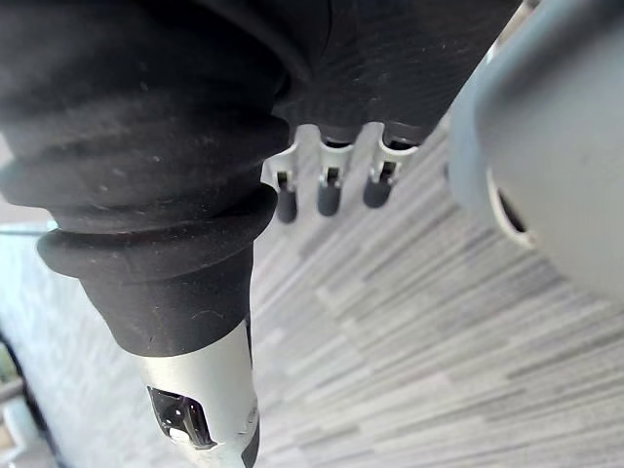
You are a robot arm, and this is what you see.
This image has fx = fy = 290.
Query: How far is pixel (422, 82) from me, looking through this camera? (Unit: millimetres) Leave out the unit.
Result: 84
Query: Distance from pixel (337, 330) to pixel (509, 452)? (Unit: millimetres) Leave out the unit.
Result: 388
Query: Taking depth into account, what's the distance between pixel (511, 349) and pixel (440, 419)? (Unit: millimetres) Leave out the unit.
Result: 227
